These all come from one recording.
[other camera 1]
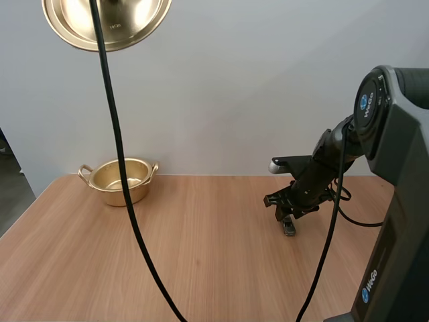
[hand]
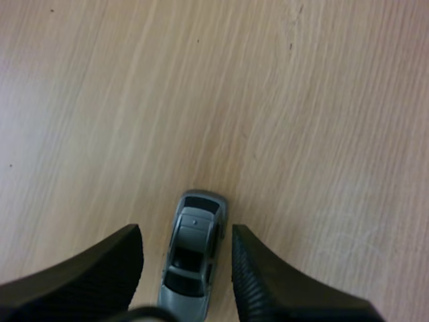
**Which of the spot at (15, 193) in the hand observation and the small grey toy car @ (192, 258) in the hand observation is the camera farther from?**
spot at (15, 193) in the hand observation

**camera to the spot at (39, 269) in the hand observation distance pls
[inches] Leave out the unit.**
5.9

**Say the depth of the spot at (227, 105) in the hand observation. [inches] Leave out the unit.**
5.8

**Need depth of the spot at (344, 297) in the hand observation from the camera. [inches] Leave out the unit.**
2.6

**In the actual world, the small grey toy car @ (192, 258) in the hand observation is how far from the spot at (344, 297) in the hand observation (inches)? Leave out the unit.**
2.9

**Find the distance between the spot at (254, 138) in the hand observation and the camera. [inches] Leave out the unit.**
5.7

